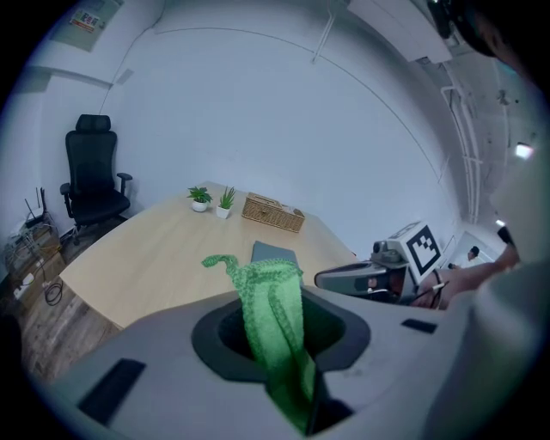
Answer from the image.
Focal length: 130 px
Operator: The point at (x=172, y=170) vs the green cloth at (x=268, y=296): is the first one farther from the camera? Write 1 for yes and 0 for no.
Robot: 1
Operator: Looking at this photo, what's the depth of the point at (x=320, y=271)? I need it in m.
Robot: 0.44
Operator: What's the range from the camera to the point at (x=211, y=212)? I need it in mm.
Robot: 527
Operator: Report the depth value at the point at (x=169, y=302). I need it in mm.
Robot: 171
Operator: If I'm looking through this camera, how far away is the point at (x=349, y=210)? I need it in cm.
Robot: 123
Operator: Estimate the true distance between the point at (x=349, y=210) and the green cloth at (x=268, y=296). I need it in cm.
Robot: 140
